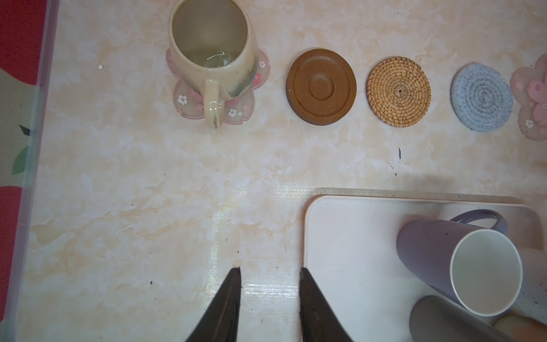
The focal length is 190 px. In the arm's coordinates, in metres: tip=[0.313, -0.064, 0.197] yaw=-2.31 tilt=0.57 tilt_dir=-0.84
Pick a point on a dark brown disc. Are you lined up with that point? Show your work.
Dark brown disc: at (322, 84)
Spot straight below the gripper: (259, 217)
Error right in the image ≈ 0.098 m
Error up in the image ≈ 0.191 m
Image right, in the arm's axes = (cos(yaw), sin(yaw)) = (cos(-2.31), sin(-2.31)) = (-0.674, -0.739)
Image up, in the arm's axes = (-sin(yaw), cos(yaw)) = (0.739, -0.674)
Move = error right · image right + error up · image up = 0.098 · (-0.674, -0.739) + 0.191 · (0.739, -0.674) = (0.075, -0.201) m
New position = tip + move = (0.313, -0.064) + (0.075, -0.201) = (0.388, -0.265) m
Distance to move = √(0.075² + (-0.201)²) = 0.215 m
Lined up (within 0.02 m)? 0.215 ≥ 0.02, so no
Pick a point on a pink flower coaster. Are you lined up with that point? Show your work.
Pink flower coaster: at (238, 107)
Spot straight below the gripper: (259, 217)
Error right in the image ≈ -0.032 m
Error up in the image ≈ 0.155 m
Image right, in the arm's axes = (cos(yaw), sin(yaw)) = (cos(-2.31), sin(-2.31)) = (-0.674, -0.739)
Image up, in the arm's axes = (-sin(yaw), cos(yaw)) = (0.739, -0.674)
Move = error right · image right + error up · image up = -0.032 · (-0.674, -0.739) + 0.155 · (0.739, -0.674) = (0.136, -0.081) m
New position = tip + move = (0.313, -0.064) + (0.136, -0.081) = (0.449, -0.145) m
Distance to move = √(0.136² + (-0.081)²) = 0.158 m
Lined up (within 0.02 m)? 0.158 ≥ 0.02, so no
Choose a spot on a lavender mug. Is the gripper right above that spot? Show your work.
Lavender mug: at (464, 258)
Spot straight below the gripper: (259, 217)
Error right in the image ≈ 0.280 m
Error up in the image ≈ -0.050 m
Image right, in the arm's axes = (cos(yaw), sin(yaw)) = (cos(-2.31), sin(-2.31)) = (-0.674, -0.739)
Image up, in the arm's axes = (-sin(yaw), cos(yaw)) = (0.739, -0.674)
Move = error right · image right + error up · image up = 0.280 · (-0.674, -0.739) + (-0.050) · (0.739, -0.674) = (-0.226, -0.173) m
New position = tip + move = (0.313, -0.064) + (-0.226, -0.173) = (0.087, -0.237) m
Distance to move = √((-0.226)² + (-0.173)²) = 0.285 m
Lined up (within 0.02 m)? 0.285 ≥ 0.02, so no
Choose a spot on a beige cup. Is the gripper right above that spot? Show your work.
Beige cup: at (211, 33)
Spot straight below the gripper: (259, 217)
Error right in the image ≈ -0.063 m
Error up in the image ≈ 0.231 m
Image right, in the arm's axes = (cos(yaw), sin(yaw)) = (cos(-2.31), sin(-2.31)) = (-0.674, -0.739)
Image up, in the arm's axes = (-sin(yaw), cos(yaw)) = (0.739, -0.674)
Move = error right · image right + error up · image up = -0.063 · (-0.674, -0.739) + 0.231 · (0.739, -0.674) = (0.213, -0.109) m
New position = tip + move = (0.313, -0.064) + (0.213, -0.109) = (0.526, -0.173) m
Distance to move = √(0.213² + (-0.109)²) = 0.239 m
Lined up (within 0.02 m)? 0.239 ≥ 0.02, so no
